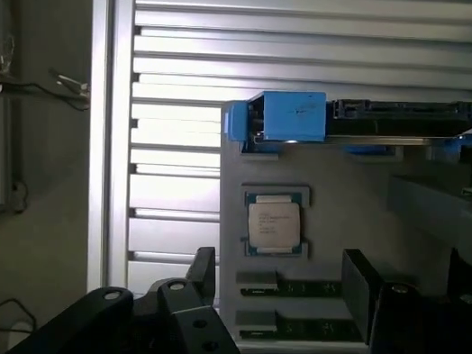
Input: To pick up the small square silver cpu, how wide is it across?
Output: 4.2 centimetres
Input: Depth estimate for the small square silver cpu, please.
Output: 29.3 centimetres
